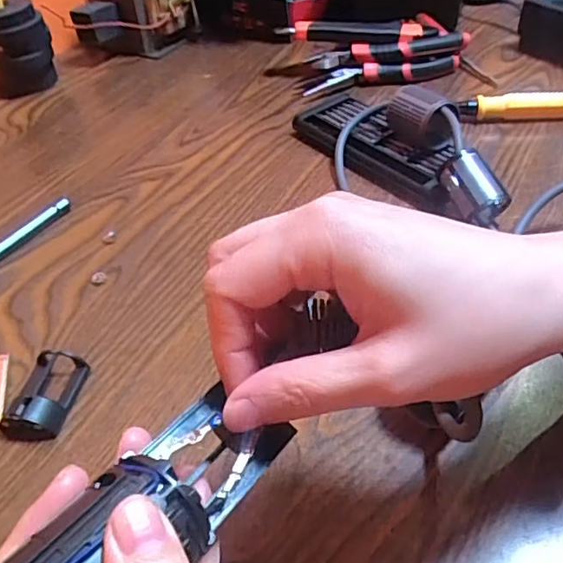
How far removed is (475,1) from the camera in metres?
0.624

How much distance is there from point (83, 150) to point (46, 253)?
0.133 m

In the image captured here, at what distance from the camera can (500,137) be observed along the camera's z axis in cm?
48.3

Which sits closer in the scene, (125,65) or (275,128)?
(275,128)

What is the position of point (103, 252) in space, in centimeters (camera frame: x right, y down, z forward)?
(-11.9, -2.0, 40.6)

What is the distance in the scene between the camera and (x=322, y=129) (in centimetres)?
47.9

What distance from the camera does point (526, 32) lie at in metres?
0.545

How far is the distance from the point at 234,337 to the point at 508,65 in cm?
48.9

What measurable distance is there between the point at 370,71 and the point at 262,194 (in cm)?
19.0

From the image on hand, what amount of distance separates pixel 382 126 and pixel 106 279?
0.246m

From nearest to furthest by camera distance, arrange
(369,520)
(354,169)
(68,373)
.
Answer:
1. (369,520)
2. (68,373)
3. (354,169)

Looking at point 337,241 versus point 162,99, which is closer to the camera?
point 337,241

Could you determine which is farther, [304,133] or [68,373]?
[304,133]

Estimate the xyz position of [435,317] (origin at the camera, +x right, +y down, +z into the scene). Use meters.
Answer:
(0.043, 0.010, 0.162)

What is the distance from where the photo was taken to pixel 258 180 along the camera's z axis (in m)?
0.453

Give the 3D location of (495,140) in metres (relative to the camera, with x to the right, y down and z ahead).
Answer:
(0.183, -0.121, 0.485)

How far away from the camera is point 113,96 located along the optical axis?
1.875ft

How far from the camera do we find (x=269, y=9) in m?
0.612

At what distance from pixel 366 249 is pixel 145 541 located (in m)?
0.091

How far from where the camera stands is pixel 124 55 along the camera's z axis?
0.623 metres

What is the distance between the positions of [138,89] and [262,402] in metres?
0.480

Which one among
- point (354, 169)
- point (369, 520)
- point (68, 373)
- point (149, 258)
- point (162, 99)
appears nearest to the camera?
point (369, 520)

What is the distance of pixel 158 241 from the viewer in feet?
1.347
